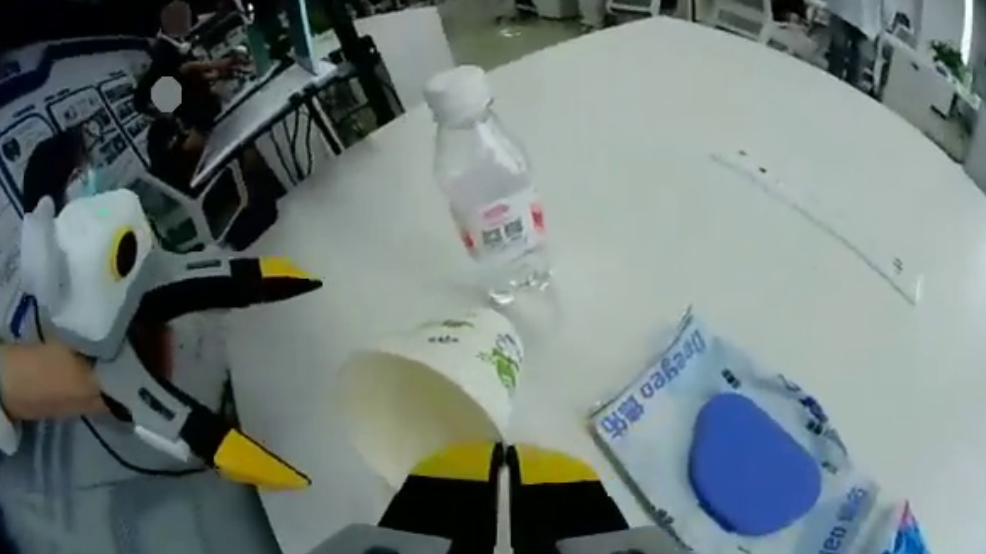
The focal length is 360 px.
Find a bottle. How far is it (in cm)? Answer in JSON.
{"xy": [479, 167], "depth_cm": 18.0}
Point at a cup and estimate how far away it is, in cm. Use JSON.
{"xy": [426, 390], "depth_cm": 11.9}
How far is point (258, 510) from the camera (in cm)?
22.6
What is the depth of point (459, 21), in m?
3.94
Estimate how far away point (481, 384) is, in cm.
11.9
